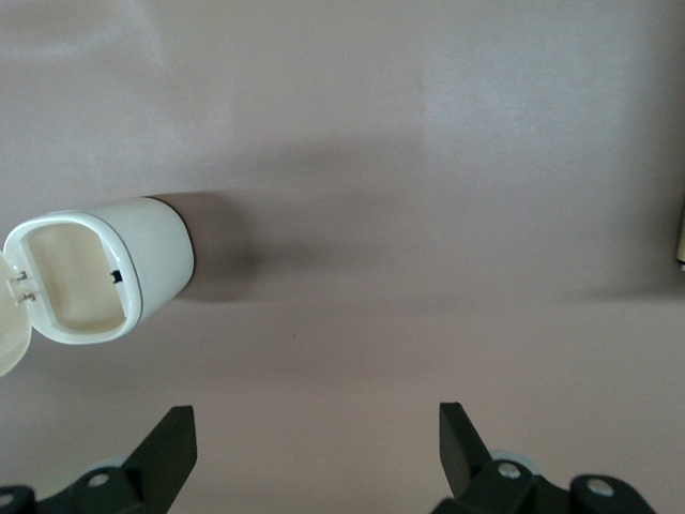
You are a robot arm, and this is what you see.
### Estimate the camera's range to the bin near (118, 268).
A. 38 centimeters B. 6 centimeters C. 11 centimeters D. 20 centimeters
A.

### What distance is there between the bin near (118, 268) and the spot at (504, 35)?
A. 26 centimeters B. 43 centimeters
B.

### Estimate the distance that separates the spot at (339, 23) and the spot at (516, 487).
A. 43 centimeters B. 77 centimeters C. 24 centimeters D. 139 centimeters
A.

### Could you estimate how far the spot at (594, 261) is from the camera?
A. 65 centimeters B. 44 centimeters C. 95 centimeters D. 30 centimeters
B.

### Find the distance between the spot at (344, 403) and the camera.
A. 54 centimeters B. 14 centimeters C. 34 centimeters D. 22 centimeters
A.

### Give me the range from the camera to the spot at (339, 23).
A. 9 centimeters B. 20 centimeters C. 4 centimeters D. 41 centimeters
D.

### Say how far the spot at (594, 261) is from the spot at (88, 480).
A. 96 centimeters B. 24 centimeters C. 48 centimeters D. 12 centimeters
C.

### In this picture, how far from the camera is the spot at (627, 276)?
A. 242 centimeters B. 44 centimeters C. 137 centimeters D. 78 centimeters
B.

